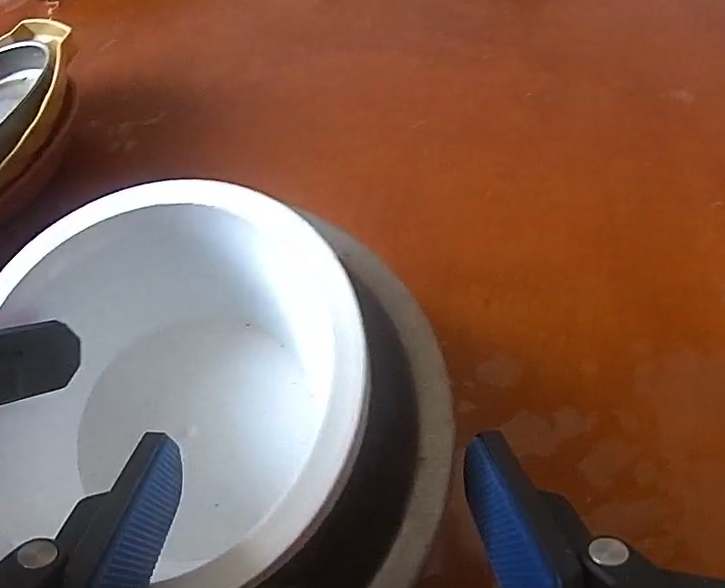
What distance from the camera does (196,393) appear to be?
155 millimetres

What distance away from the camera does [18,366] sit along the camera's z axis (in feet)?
0.39

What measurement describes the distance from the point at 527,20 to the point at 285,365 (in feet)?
0.83

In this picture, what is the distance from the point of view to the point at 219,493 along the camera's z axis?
140 mm

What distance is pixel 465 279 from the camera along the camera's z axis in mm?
195

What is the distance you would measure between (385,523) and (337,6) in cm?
29.7

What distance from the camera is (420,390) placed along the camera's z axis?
0.13m

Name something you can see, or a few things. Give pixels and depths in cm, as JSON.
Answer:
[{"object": "metal bowl", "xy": [407, 535], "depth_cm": 10.9}]

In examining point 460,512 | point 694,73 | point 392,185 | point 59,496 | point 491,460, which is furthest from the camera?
point 694,73

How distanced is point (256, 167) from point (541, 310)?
13.1 cm

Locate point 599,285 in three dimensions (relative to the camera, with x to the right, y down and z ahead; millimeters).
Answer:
(86, -3, 190)

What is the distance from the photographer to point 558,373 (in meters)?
0.17

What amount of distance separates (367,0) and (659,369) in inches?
10.43

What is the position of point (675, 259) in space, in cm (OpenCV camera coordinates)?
(12.2, -1.4, 19.4)

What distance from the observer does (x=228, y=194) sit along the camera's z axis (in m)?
0.14

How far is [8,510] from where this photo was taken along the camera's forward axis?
0.11 metres

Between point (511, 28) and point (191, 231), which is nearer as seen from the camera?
point (191, 231)

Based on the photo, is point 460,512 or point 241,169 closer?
point 460,512
